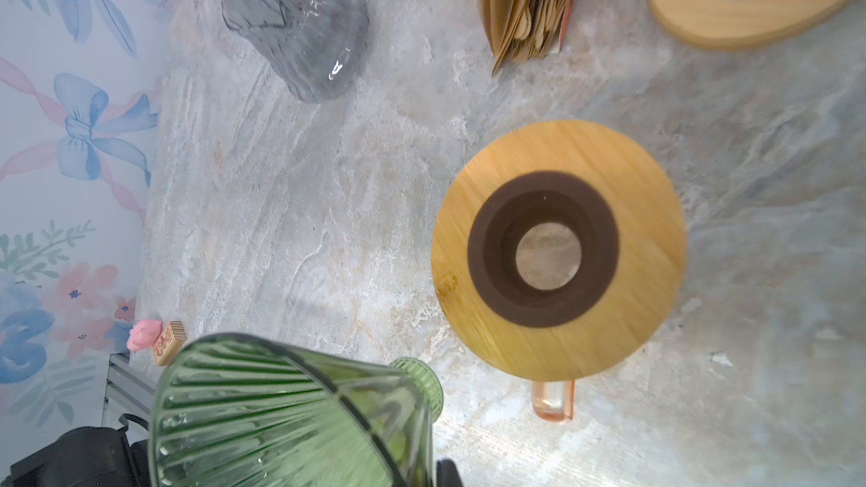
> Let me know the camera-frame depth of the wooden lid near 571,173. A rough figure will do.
137 millimetres
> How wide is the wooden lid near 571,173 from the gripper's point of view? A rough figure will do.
98 millimetres
